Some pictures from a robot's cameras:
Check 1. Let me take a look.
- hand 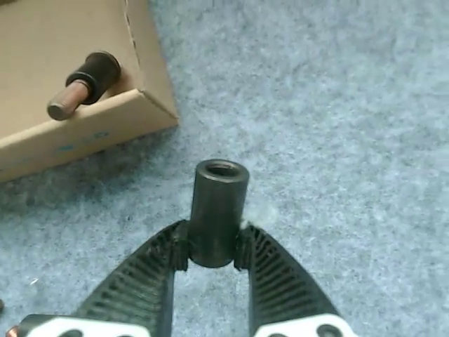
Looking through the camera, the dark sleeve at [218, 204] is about 0.104 m away.
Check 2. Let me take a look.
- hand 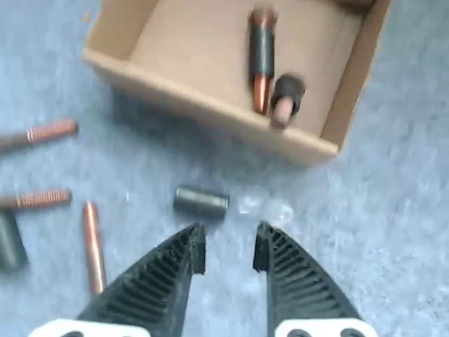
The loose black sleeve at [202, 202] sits 0.199 m from the camera.
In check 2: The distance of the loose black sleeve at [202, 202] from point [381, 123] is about 0.139 m.
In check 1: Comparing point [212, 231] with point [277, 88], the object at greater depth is point [277, 88].
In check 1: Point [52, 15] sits 0.220 m from the camera.
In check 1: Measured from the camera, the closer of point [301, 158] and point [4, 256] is point [301, 158].
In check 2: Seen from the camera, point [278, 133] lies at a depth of 0.171 m.
